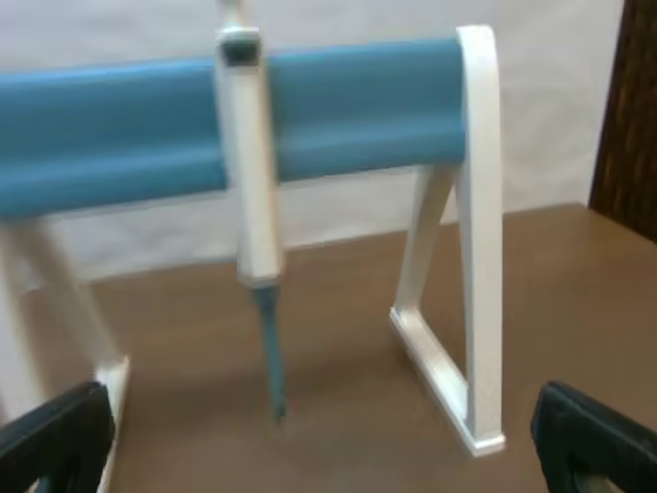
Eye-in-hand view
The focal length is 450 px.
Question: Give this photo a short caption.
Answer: White and blue stand with hanging tool

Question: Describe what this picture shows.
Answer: A white tool with a thin blue-grey tip hangs upright in front of a blue horizontal piece held up by white frame-like legs, with dark gripper fingers at the bottom corners.

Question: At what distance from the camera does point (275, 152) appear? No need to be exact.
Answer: In this image, the depth of point (275, 152) is roughly 25 cm.

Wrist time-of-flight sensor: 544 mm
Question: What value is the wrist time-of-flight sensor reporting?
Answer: 544 mm

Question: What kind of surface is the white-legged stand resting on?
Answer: It is resting on a plain brown surface.

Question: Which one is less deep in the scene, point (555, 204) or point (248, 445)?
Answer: Weighing point (555, 204) against point (248, 445) for camera distance, the nearer is point (248, 445).

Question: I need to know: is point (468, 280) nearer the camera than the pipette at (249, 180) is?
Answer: No

